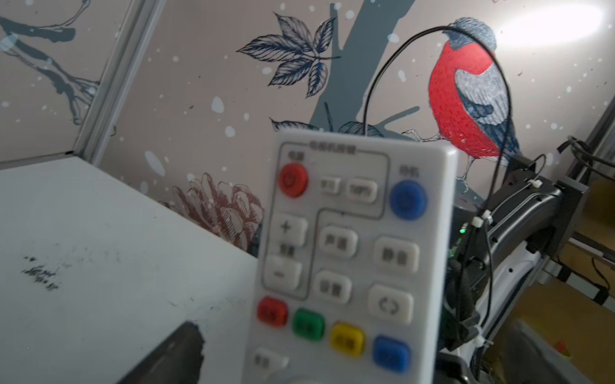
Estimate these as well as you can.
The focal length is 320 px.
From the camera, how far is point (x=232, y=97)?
72.9 centimeters.
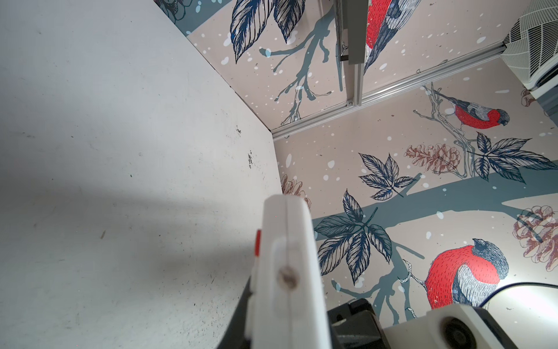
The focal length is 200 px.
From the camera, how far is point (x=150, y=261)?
24.9 centimeters.
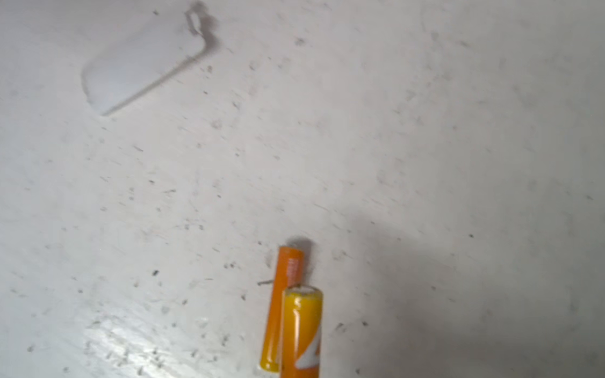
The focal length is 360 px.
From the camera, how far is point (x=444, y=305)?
13.1 centimeters.
